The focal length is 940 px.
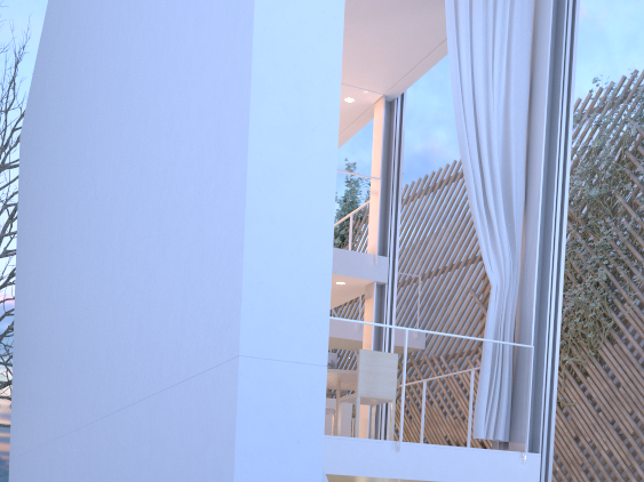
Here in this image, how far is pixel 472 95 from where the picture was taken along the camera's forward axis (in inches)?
188

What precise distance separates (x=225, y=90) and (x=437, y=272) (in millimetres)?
6632

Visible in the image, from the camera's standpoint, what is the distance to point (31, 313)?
7.20 meters

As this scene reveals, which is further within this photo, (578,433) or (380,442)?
(578,433)

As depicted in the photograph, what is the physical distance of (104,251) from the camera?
3.87 m

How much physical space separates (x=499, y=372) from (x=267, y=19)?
8.85 ft

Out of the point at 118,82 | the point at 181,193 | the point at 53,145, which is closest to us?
the point at 181,193

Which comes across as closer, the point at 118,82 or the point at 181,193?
the point at 181,193

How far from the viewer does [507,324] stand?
4.53 meters

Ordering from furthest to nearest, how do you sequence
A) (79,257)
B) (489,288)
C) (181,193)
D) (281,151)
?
1. (489,288)
2. (79,257)
3. (181,193)
4. (281,151)

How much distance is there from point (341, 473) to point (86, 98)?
6.85 ft

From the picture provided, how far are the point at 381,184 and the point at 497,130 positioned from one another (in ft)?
5.98

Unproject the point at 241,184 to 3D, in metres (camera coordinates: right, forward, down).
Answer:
(-0.16, 2.07, -0.10)

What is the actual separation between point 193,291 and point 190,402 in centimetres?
27

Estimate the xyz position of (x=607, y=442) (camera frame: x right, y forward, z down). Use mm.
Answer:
(1942, 6243, 1308)

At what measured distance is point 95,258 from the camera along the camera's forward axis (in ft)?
13.5

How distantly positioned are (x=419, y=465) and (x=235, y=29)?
2.36 metres

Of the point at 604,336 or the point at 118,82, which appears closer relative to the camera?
the point at 118,82

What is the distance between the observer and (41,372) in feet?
20.1

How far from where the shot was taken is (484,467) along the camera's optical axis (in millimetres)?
4196

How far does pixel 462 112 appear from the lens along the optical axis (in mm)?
4669

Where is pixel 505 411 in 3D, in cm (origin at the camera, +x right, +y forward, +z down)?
(86, 440, 77)

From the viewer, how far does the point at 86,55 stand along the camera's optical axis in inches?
193
